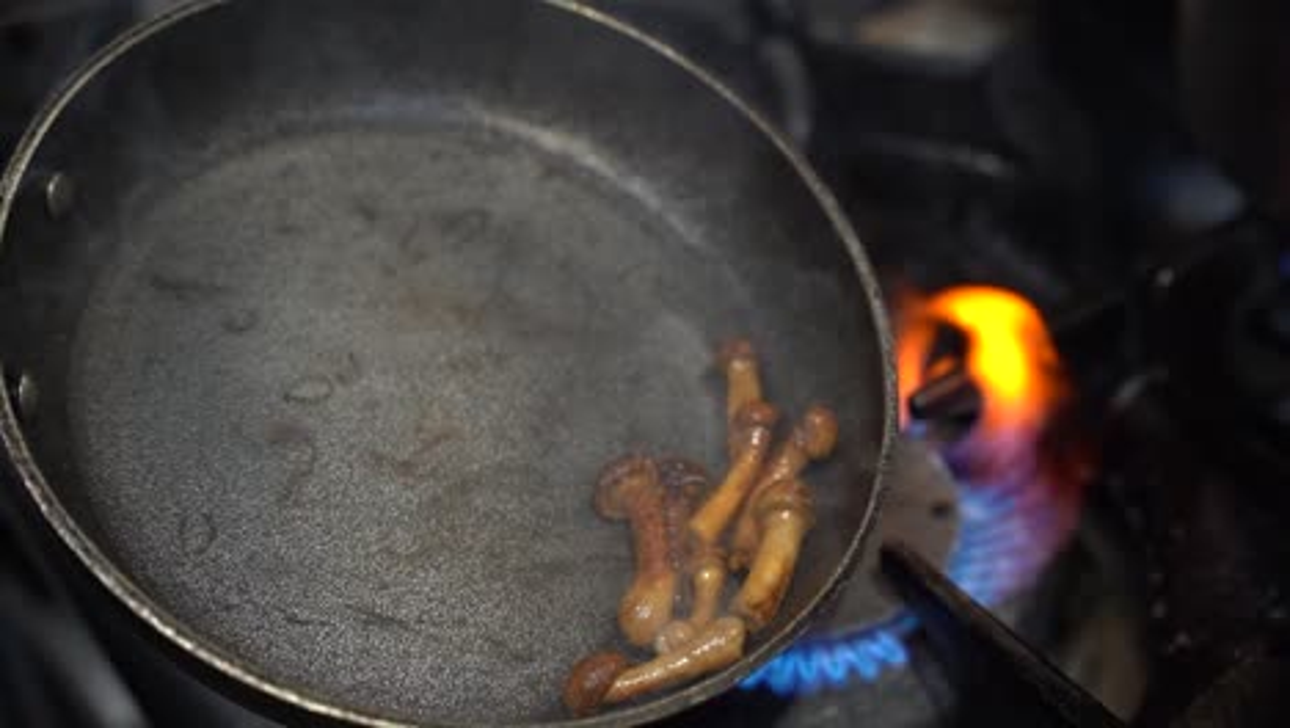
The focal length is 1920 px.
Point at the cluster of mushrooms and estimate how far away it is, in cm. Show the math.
Position in the image: (707, 544)
Edges: (594, 712), (775, 409)
Size in pixels = sqrt((775 - 594)**2 + (712 - 409)**2) = 353 px
Actual size ~ 9.7 cm
Depth = focal length * actual size / size in pixels = 1920 * 9.7 / 353 = 52.8 cm
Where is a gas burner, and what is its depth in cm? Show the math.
Position in the image: (955, 481)
Edges: (864, 682), (1032, 307)
Size in pixels = sqrt((1032 - 864)**2 + (682 - 307)**2) = 411 px
Actual size ~ 12.9 cm
Depth = focal length * actual size / size in pixels = 1920 * 12.9 / 411 = 60.3 cm
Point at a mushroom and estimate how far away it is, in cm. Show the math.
Position in the image: (649, 544)
Edges: (629, 456), (651, 641)
Size in pixels = sqrt((651 - 629)**2 + (641 - 456)**2) = 186 px
Actual size ~ 5.1 cm
Depth = focal length * actual size / size in pixels = 1920 * 5.1 / 186 = 52.6 cm
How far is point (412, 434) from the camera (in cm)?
53.7
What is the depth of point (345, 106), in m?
0.60
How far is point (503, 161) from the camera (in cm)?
61.2
